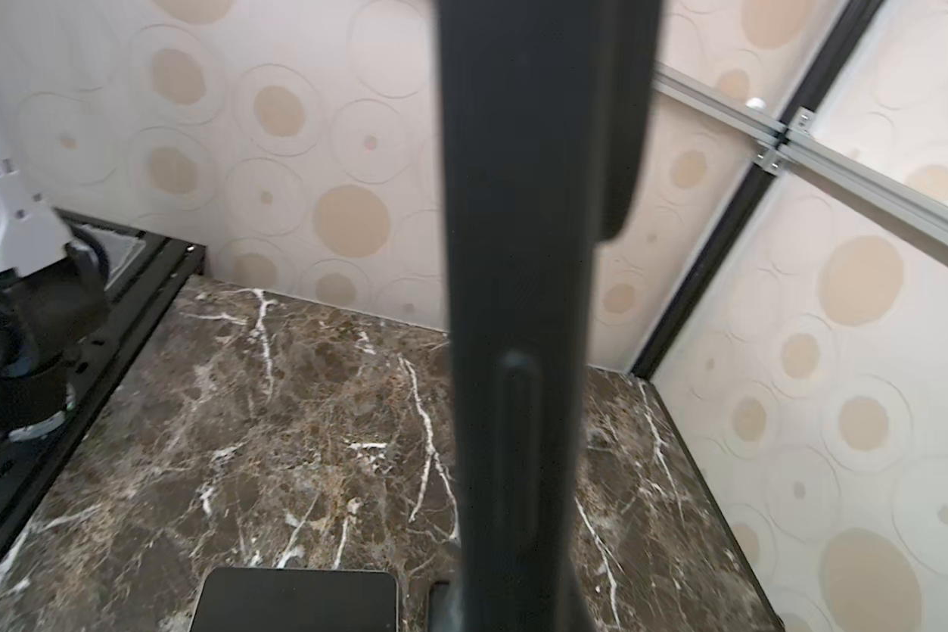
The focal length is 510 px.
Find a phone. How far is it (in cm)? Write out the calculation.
Position in the image: (275, 619)
Edges: (192, 621), (398, 621)
Apparent span = 398 - 192 = 206 px
True span: about 14.7 cm
Distance from the camera = focal length * true span / apparent span = 510 * 14.7 / 206 = 36.4 cm
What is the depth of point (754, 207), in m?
0.79
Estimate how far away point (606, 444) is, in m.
0.70
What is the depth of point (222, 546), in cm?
40.9
